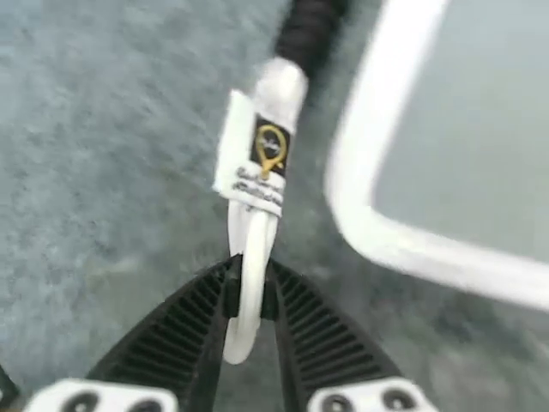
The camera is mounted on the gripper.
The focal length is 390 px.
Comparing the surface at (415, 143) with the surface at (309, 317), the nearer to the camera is the surface at (309, 317).
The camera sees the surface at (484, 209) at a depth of 5.5 inches.
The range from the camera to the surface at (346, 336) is 3.7 inches.
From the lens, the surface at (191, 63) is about 5.1 inches away.
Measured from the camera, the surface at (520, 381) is 5.9 inches away.
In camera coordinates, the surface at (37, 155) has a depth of 5.3 inches.
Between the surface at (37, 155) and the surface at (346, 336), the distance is 4.6 inches.
